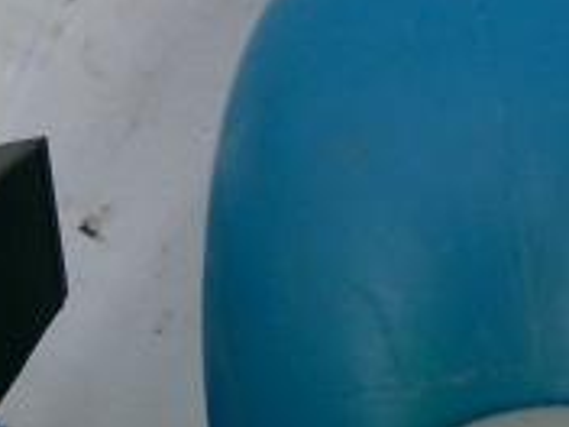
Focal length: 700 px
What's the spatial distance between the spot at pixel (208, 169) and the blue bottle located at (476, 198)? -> I'd say 18.0 centimetres.
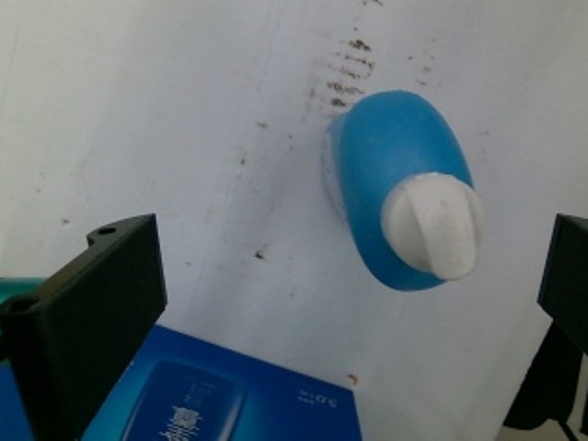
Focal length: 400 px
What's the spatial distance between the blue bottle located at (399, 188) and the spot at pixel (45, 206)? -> I'd say 30.1 centimetres.
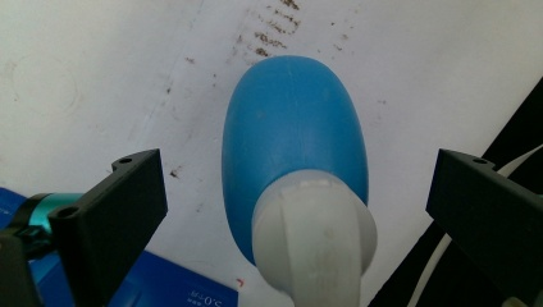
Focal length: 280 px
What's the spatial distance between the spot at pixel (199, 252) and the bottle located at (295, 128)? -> I'd say 23.9 centimetres.
